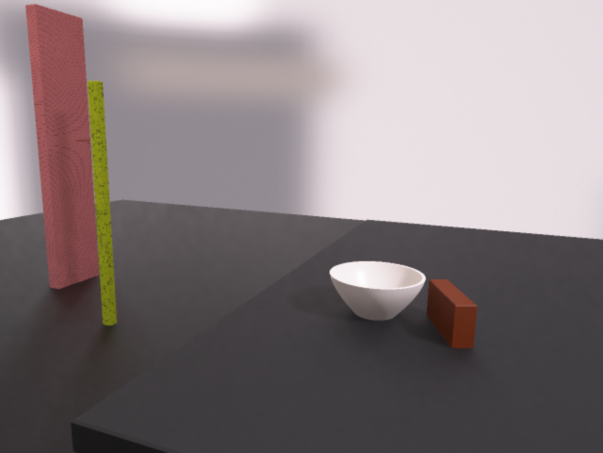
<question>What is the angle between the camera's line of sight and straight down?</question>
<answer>approximately 79 degrees</answer>
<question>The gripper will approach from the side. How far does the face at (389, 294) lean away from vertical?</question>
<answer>approximately 21 degrees</answer>
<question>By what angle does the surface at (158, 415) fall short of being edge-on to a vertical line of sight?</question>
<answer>approximately 90 degrees</answer>
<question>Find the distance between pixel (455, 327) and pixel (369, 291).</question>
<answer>approximately 4.0 inches</answer>
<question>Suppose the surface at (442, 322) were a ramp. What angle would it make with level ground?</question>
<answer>approximately 90 degrees</answer>
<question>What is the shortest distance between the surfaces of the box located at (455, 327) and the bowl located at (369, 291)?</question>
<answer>approximately 0.2 inches</answer>
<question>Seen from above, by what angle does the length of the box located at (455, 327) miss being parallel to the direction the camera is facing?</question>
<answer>approximately 2 degrees</answer>
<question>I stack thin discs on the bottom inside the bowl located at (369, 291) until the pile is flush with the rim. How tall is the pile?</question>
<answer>approximately 1.7 inches</answer>
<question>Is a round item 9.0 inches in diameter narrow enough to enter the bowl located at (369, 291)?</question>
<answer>no</answer>
